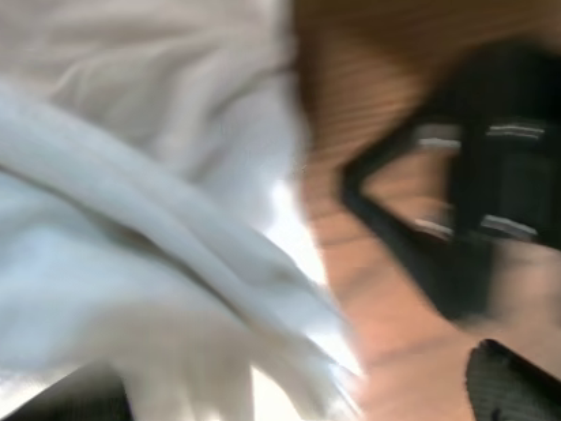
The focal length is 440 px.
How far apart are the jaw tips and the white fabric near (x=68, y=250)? roughly 116 millimetres
